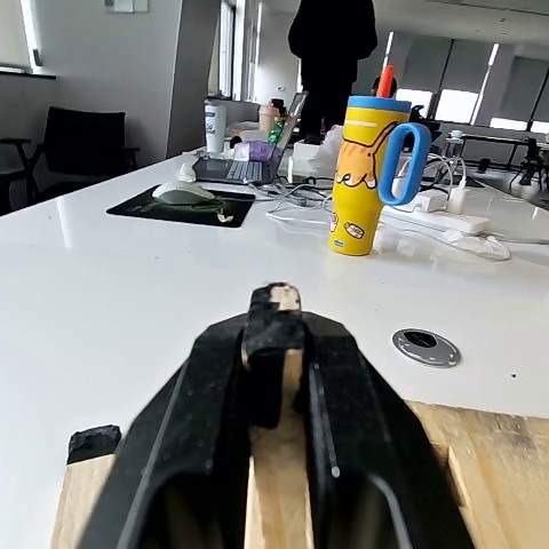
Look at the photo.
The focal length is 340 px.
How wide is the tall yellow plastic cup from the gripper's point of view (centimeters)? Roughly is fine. ~11 cm.
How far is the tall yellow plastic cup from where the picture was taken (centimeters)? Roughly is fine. ~43 cm.
